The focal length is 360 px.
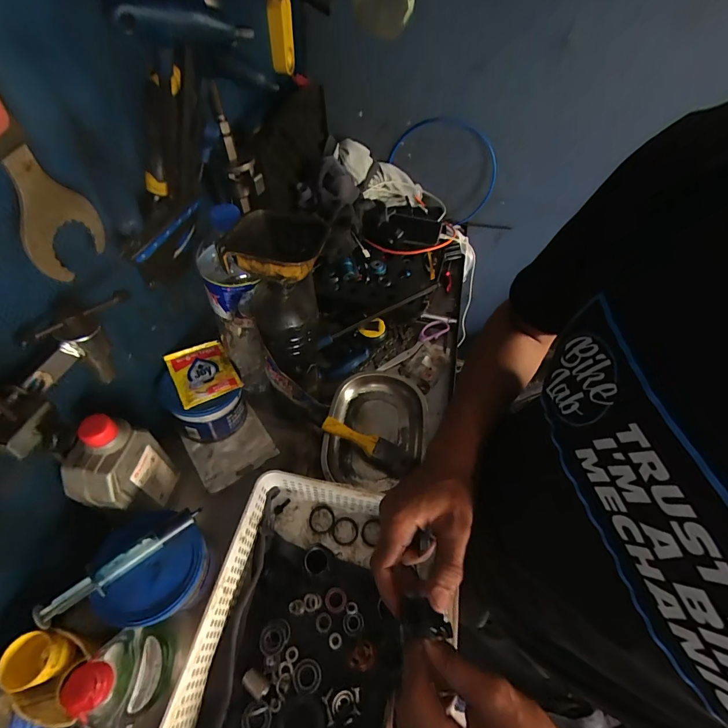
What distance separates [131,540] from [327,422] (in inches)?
10.62

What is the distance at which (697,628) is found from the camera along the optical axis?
0.178 metres

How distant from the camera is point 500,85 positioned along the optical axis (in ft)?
2.190

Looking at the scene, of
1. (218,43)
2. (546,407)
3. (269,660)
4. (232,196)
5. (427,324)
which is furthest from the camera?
(427,324)

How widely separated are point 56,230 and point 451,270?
71.0cm

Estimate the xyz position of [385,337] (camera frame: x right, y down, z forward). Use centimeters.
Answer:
(4.1, -5.0, 68.0)

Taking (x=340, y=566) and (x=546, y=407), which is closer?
(x=546, y=407)

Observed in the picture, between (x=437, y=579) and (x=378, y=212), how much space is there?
698mm

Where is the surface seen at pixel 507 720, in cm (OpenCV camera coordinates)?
(9.6, 23.8, 24.0)

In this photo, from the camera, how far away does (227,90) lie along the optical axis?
44.5 cm

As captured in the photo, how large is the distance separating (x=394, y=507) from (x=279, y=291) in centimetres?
26.0

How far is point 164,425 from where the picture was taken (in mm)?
518

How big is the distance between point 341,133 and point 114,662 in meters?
0.933

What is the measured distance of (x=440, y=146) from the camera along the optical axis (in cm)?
78.5

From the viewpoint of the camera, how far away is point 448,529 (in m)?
0.309

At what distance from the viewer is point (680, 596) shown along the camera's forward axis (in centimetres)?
18.4

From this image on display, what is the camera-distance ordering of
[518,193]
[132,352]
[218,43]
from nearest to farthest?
[218,43] < [132,352] < [518,193]

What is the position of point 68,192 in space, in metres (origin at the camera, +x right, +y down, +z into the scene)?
(-0.254, -0.147, 0.310)

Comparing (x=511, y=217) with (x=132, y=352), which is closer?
(x=132, y=352)

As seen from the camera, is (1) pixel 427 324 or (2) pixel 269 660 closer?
(2) pixel 269 660

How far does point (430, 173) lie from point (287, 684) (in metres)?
0.937

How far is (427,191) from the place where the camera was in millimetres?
863

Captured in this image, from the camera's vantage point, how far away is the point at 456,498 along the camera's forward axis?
323 millimetres
